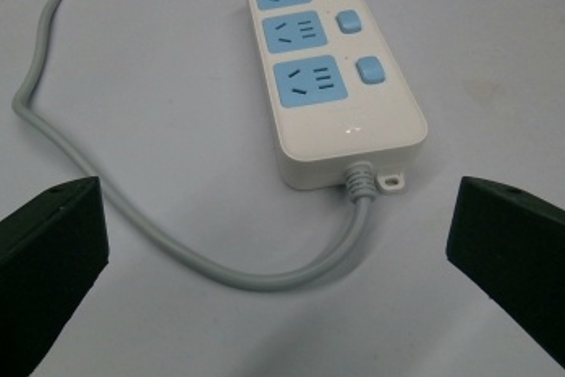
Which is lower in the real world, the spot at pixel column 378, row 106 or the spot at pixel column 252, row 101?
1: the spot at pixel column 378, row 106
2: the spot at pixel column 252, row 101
2
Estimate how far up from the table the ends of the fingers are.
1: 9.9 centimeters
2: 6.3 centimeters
2
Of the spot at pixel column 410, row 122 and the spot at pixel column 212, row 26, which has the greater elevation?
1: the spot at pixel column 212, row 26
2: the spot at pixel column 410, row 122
2
